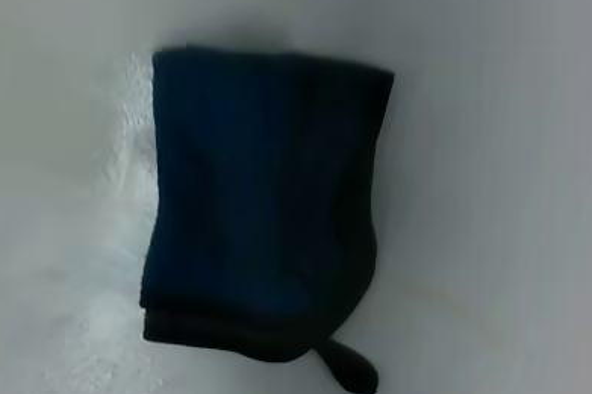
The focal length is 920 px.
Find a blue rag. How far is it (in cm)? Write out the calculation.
Position in the image: (265, 202)
Opposite edges: (257, 359), (274, 54)
Size in the image = sqrt((274 - 257)^2 + (359 - 54)^2) = 305 px
True size ≈ 12.9 cm
Depth = focal length * true size / size in the image = 920 * 12.9 / 305 = 38.9 cm
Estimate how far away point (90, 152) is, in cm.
37.5
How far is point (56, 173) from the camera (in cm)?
37.7
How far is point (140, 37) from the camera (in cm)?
36.3
